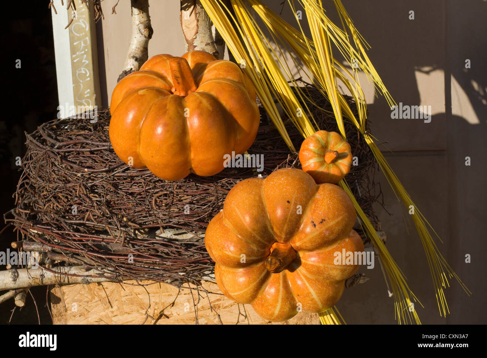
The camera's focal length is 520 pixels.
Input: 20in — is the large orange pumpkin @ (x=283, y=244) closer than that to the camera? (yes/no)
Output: no
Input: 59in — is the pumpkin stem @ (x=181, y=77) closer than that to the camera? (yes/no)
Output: yes
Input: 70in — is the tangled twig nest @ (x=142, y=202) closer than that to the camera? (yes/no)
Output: yes
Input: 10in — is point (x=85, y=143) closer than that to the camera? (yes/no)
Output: no
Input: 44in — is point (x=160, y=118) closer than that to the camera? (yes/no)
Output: yes
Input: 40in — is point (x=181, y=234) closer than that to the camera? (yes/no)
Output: yes
